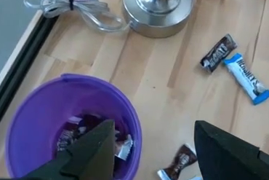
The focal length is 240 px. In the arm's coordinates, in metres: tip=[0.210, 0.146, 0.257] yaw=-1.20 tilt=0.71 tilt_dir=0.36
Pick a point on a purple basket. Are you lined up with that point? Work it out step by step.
Purple basket: pixel (38, 119)
Spot straight below the gripper: (141, 162)
Error right in the picture ≈ -0.132 m
Error up in the picture ≈ 0.048 m
Picture right, in the arm's axes = (cos(yaw), sin(yaw)) = (cos(-1.20), sin(-1.20)) = (0.362, -0.932)
Picture up, in the arm's axes = (-sin(yaw), cos(yaw)) = (0.932, 0.362)
Move = error right · picture right + error up · picture up = -0.132 · (0.362, -0.932) + 0.048 · (0.932, 0.362) = (-0.003, 0.140) m
Target = tip + move = (0.210, 0.146) + (-0.003, 0.140) = (0.207, 0.286) m
Length of the move = √((-0.003)² + 0.140²) = 0.140 m
Lined up (within 0.02 m)? 0.140 ≥ 0.02, so no
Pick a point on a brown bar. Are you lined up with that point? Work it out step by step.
Brown bar: pixel (218, 52)
Spot straight below the gripper: (141, 162)
Error right in the picture ≈ 0.136 m
Error up in the picture ≈ 0.180 m
Picture right, in the arm's axes = (cos(yaw), sin(yaw)) = (cos(-1.20), sin(-1.20)) = (0.362, -0.932)
Picture up, in the arm's axes = (-sin(yaw), cos(yaw)) = (0.932, 0.362)
Move = error right · picture right + error up · picture up = 0.136 · (0.362, -0.932) + 0.180 · (0.932, 0.362) = (0.217, -0.062) m
Target = tip + move = (0.210, 0.146) + (0.217, -0.062) = (0.427, 0.084) m
Length of the move = √(0.217² + (-0.062)²) = 0.226 m
Lined up (within 0.02 m)? 0.226 ≥ 0.02, so no
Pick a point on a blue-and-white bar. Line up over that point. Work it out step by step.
Blue-and-white bar: pixel (247, 77)
Spot straight below the gripper: (141, 162)
Error right in the picture ≈ 0.180 m
Error up in the picture ≈ 0.134 m
Picture right, in the arm's axes = (cos(yaw), sin(yaw)) = (cos(-1.20), sin(-1.20)) = (0.362, -0.932)
Picture up, in the arm's axes = (-sin(yaw), cos(yaw)) = (0.932, 0.362)
Move = error right · picture right + error up · picture up = 0.180 · (0.362, -0.932) + 0.134 · (0.932, 0.362) = (0.190, -0.119) m
Target = tip + move = (0.210, 0.146) + (0.190, -0.119) = (0.400, 0.027) m
Length of the move = √(0.190² + (-0.119)²) = 0.224 m
Lined up before moving (within 0.02 m)? 0.224 ≥ 0.02, so no
